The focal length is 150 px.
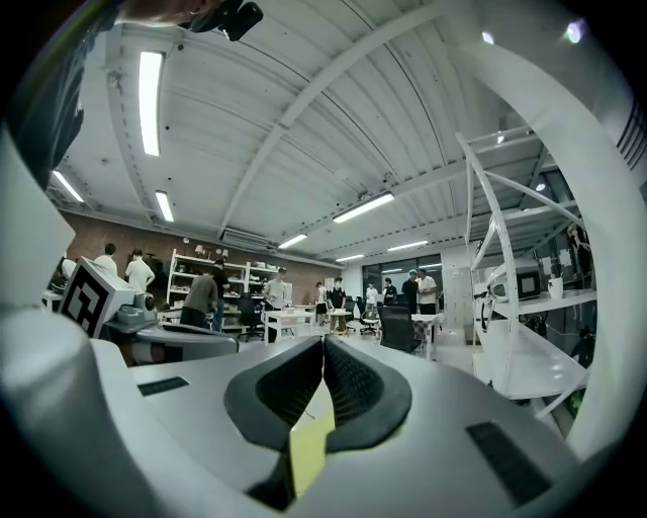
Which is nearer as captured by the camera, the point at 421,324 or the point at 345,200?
the point at 421,324

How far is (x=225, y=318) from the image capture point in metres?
3.57

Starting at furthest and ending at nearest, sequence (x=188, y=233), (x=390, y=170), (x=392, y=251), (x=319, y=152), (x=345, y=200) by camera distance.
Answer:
(x=392, y=251) → (x=188, y=233) → (x=345, y=200) → (x=390, y=170) → (x=319, y=152)

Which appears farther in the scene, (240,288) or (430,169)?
(240,288)

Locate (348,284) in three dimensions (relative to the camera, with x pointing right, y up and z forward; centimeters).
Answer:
(84.1, -86.3, 540.8)

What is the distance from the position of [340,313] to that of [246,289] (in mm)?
2593

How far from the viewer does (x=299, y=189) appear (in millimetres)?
2483

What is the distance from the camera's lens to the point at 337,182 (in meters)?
2.31

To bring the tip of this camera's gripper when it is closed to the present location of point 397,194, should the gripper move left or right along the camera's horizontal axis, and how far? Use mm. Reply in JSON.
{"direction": "right", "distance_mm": 1175}

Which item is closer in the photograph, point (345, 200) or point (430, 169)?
point (430, 169)

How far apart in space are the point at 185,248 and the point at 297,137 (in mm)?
4073

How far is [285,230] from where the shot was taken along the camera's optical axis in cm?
409.9

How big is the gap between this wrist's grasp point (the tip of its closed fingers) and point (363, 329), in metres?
4.69

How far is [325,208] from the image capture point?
3085 millimetres

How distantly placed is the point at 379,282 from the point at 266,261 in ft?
12.81

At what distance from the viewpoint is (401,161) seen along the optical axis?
5.780 feet

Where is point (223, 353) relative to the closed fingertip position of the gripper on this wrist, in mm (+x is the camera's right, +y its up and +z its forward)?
(-91, -37, 13)

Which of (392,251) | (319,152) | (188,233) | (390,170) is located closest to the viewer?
(319,152)

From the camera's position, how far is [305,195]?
2651 mm

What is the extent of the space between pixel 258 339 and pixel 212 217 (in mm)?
3116

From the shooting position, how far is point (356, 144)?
158.7 centimetres

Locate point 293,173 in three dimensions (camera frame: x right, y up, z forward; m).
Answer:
(-0.471, 1.322, 2.106)

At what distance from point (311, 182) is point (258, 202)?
1.22m

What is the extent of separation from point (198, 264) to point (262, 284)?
1823mm

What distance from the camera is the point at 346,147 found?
1645 millimetres

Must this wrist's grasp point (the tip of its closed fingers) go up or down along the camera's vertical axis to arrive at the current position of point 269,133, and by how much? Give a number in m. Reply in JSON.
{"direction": "up", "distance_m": 1.530}

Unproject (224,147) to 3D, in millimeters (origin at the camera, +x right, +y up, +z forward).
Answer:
(-1289, 1468, 1495)
